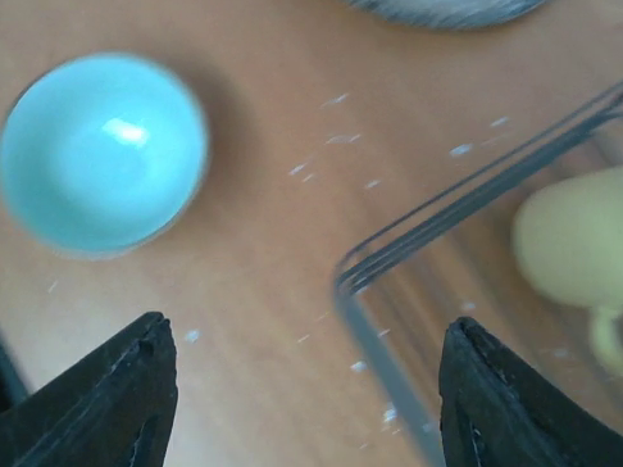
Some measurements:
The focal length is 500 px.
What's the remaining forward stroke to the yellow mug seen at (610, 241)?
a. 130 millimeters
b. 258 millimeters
a
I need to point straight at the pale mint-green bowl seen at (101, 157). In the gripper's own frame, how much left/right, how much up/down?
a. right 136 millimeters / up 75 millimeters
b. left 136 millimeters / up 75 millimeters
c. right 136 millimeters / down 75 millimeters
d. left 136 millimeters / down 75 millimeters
d
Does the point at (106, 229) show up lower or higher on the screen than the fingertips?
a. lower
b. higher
b
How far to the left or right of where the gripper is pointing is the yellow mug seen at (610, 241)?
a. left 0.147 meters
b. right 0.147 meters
b
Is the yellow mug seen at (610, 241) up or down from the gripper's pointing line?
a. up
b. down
b
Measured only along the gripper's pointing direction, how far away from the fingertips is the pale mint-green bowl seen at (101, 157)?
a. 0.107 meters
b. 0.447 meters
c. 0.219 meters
c
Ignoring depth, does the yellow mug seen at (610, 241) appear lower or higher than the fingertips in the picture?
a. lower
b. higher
b
